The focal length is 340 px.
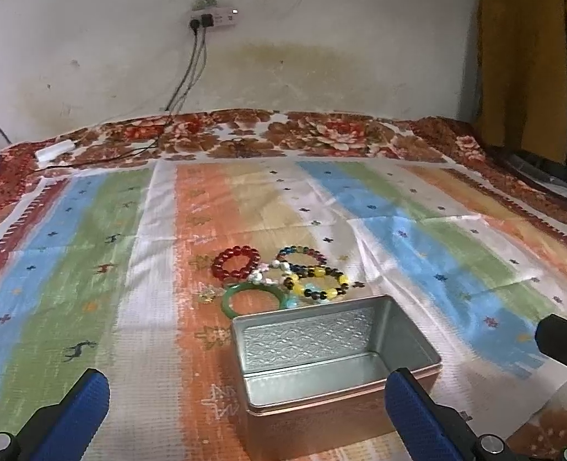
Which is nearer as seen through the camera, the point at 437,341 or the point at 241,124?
the point at 437,341

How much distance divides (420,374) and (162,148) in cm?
97.8

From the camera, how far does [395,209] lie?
2.180 ft

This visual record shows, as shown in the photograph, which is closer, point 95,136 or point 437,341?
point 437,341

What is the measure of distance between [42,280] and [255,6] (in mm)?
1131

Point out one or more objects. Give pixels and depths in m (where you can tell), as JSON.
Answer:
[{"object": "open rectangular silver metal tin", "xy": [330, 362], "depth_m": 0.298}, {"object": "dark red beaded bracelet", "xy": [236, 262]}, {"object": "green jade bangle", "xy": [250, 301]}, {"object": "yellow-and-black beaded bracelet", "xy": [316, 285]}]

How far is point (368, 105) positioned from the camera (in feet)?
4.263

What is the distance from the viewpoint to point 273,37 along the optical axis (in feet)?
3.642

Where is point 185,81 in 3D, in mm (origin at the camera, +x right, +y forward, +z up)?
(-335, 1113, 552)

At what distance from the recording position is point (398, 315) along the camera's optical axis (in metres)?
0.267

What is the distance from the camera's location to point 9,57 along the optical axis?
0.862 m

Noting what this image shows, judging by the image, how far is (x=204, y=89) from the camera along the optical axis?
1.143 meters

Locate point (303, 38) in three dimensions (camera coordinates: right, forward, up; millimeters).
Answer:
(91, 1133, 725)

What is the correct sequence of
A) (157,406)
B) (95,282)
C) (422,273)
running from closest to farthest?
1. (157,406)
2. (95,282)
3. (422,273)

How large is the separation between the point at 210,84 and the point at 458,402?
1.201 metres

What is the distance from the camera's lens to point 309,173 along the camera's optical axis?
0.846m

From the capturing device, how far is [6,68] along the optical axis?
2.876 ft

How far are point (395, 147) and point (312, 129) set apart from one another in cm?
30.0
